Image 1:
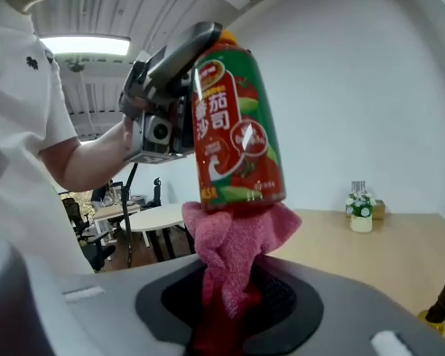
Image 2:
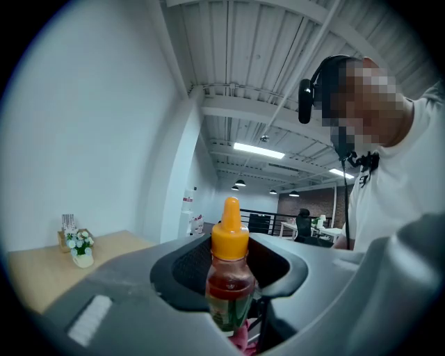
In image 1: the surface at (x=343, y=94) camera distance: 58.8 centimeters.
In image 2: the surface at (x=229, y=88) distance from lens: 141.8 centimeters.
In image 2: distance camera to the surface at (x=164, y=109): 105.0 centimeters.
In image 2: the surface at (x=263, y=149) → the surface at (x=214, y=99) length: 136.6 centimeters.
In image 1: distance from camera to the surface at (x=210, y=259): 7.6 centimeters.
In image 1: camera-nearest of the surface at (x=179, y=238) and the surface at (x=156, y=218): The surface at (x=156, y=218).
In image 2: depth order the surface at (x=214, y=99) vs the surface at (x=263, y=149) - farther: The surface at (x=263, y=149).
